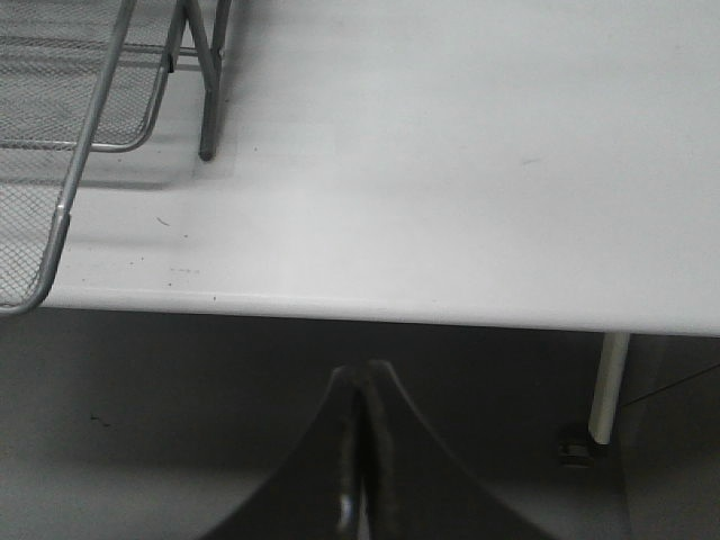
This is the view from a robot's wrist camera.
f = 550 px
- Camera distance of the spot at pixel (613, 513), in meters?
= 1.002
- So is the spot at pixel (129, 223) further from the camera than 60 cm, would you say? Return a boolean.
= False
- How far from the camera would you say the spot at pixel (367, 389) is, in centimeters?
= 9.8
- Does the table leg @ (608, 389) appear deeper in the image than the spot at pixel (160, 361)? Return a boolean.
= False
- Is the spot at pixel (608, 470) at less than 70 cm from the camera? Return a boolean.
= False
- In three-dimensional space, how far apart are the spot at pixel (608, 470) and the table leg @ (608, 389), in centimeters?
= 18.0
